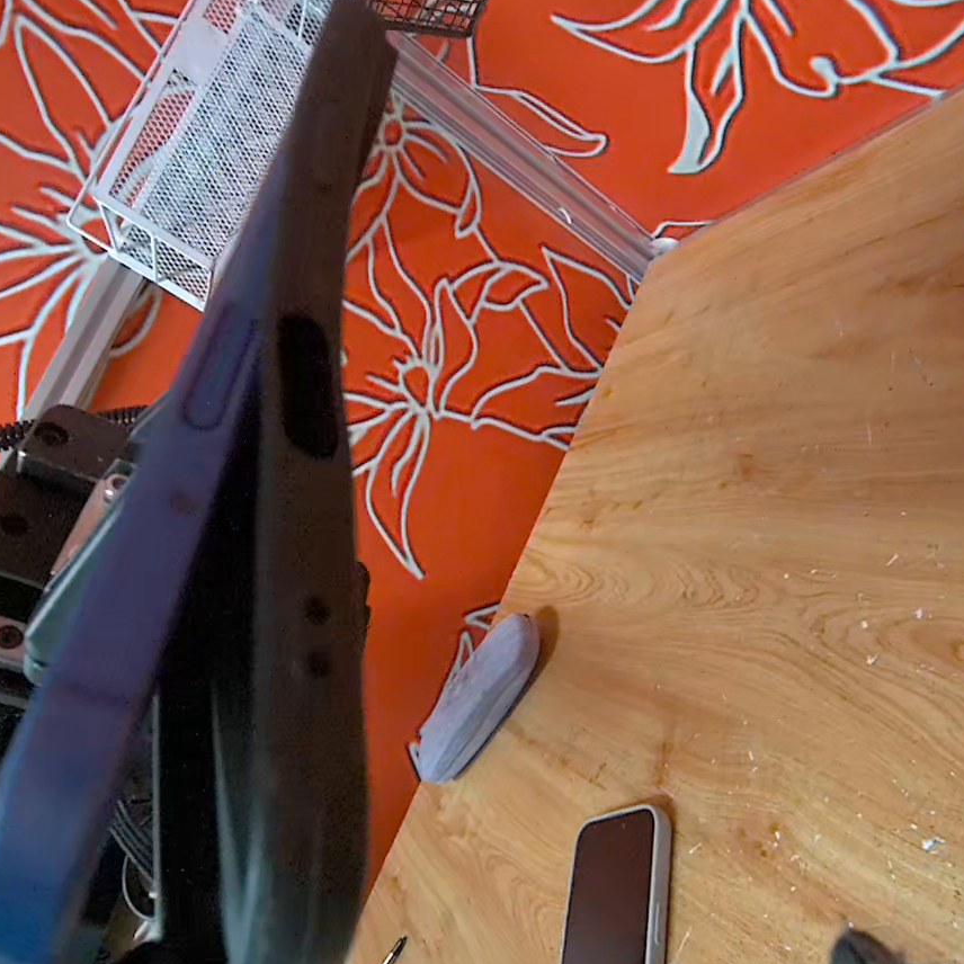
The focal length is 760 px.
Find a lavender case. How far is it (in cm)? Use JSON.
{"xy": [476, 693], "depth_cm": 61.3}
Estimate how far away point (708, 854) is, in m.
0.375
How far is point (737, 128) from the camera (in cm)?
62.5
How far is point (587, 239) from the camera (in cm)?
81.4
